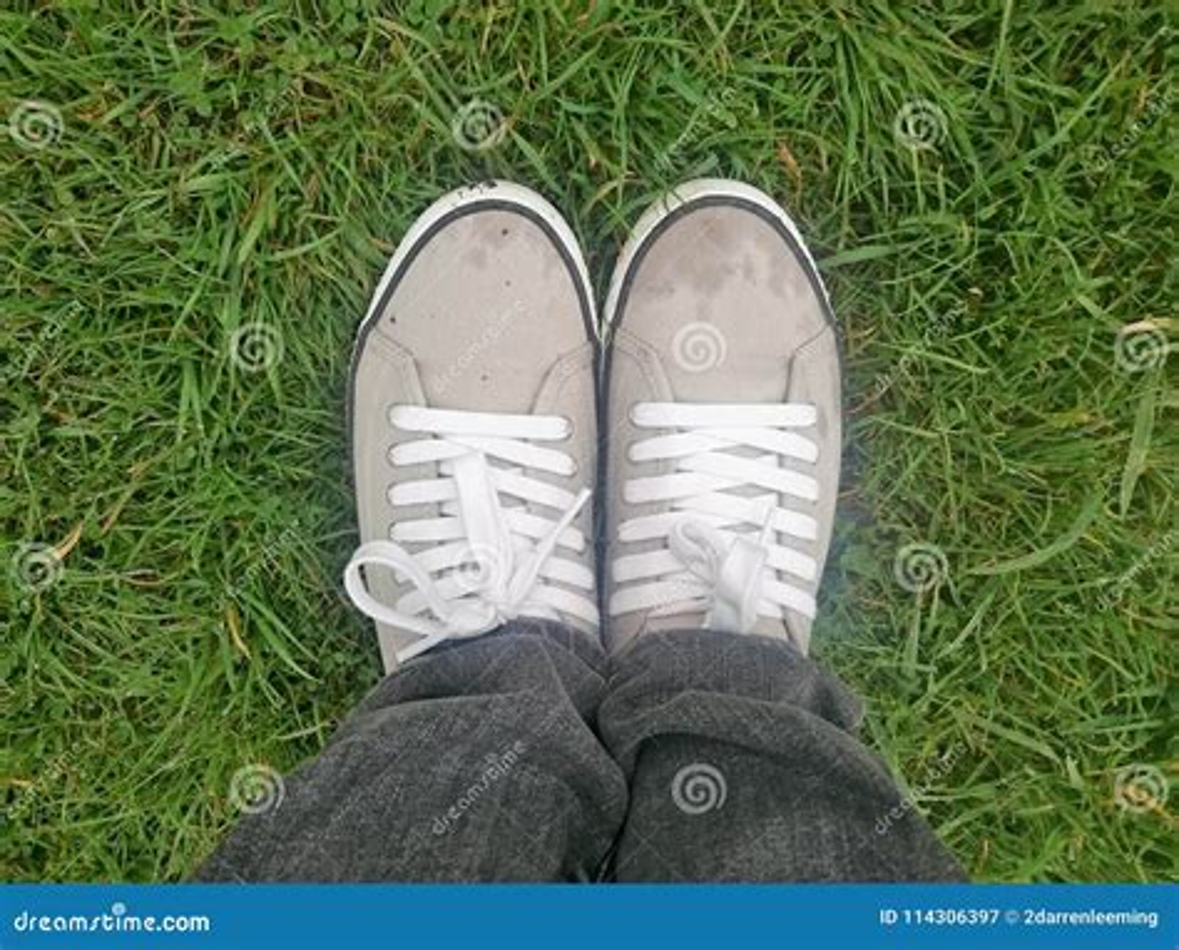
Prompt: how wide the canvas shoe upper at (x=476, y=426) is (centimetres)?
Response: 10.9

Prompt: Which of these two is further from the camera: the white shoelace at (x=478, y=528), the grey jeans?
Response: white shoelace

